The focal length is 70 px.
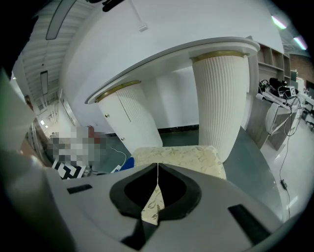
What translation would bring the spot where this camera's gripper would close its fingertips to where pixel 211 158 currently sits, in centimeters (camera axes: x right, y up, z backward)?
(16.2, -4.0, -7.2)

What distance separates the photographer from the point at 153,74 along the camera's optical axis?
476 mm

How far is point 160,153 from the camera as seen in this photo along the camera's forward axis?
10.30 inches

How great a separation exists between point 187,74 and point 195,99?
0.280m

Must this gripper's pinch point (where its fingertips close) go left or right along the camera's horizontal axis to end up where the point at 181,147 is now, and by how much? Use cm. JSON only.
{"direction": "right", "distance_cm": 9.3}

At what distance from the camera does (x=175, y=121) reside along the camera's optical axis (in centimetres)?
92.4

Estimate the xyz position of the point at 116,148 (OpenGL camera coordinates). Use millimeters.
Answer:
(-667, -369, -1098)

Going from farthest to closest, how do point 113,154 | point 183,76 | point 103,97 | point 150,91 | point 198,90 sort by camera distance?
point 113,154 > point 150,91 > point 183,76 > point 103,97 > point 198,90

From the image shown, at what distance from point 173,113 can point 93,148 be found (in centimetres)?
195.0

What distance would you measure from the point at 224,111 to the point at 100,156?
1.711 m

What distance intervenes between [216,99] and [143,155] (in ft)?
1.313

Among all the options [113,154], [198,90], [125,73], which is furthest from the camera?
[113,154]

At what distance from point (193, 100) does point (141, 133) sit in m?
0.630

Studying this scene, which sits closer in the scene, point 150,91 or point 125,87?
point 125,87

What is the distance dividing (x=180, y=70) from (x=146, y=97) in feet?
1.536

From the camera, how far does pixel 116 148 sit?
112.2 cm

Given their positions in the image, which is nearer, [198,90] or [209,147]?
[209,147]

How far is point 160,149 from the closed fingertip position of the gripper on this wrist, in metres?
0.174

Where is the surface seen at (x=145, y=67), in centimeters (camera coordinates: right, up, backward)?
(-5.2, 23.9, -25.5)

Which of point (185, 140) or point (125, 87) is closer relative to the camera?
point (125, 87)

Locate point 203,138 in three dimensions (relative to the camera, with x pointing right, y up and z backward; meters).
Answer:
(0.318, -0.081, -0.460)

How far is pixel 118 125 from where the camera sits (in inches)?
20.07

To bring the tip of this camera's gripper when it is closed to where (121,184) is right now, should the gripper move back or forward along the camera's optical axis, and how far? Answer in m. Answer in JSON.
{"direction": "back", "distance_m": 0.059}

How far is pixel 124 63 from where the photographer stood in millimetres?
236

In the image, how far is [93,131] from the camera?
5.300 feet

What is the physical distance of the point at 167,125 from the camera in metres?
0.983

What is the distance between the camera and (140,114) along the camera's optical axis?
536 mm
